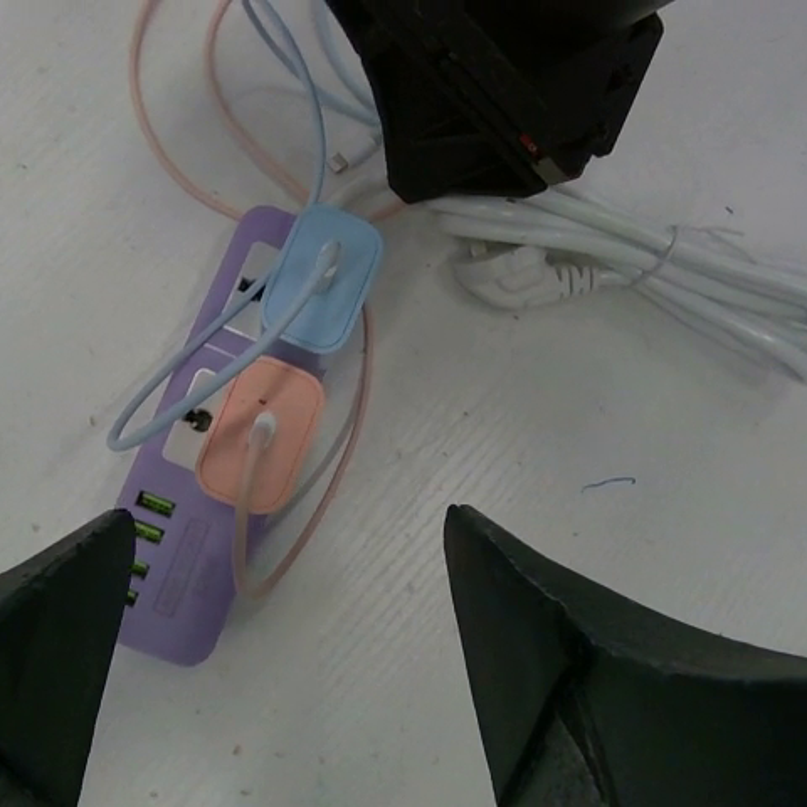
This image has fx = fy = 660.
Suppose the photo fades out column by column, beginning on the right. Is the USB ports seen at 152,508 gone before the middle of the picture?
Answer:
no
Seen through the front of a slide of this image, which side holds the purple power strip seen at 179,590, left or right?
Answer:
left
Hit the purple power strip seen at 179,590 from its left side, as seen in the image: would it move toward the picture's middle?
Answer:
yes
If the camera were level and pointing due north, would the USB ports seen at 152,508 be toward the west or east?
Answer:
west
